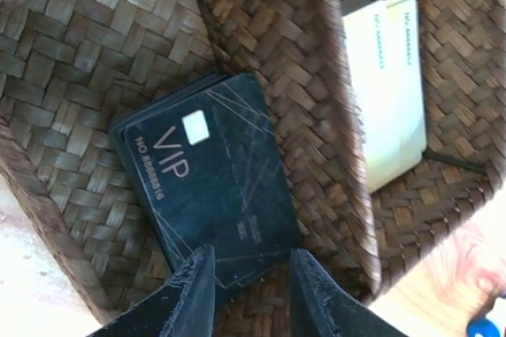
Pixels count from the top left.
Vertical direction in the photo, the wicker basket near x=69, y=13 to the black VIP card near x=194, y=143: down.
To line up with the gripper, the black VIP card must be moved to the right in this image.
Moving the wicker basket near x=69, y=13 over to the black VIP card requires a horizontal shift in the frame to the right.
